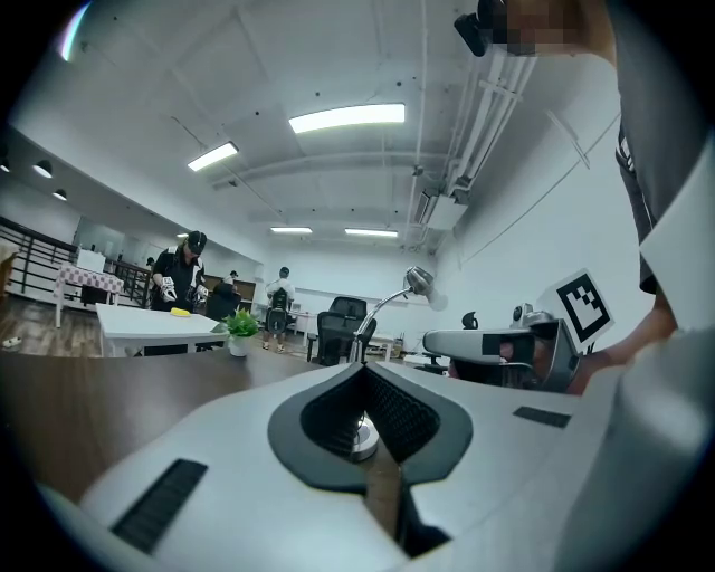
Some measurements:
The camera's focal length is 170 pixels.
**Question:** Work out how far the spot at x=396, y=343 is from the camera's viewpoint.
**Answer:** 4.32 metres

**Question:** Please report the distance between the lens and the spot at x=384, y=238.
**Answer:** 4.61 metres

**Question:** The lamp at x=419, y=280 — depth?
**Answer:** 0.37 metres

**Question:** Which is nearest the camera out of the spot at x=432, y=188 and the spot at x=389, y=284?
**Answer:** the spot at x=432, y=188

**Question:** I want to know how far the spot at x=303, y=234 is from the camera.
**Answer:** 4.99 metres

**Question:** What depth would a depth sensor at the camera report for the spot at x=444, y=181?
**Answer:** 2.18 metres

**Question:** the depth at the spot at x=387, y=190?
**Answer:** 2.95 metres

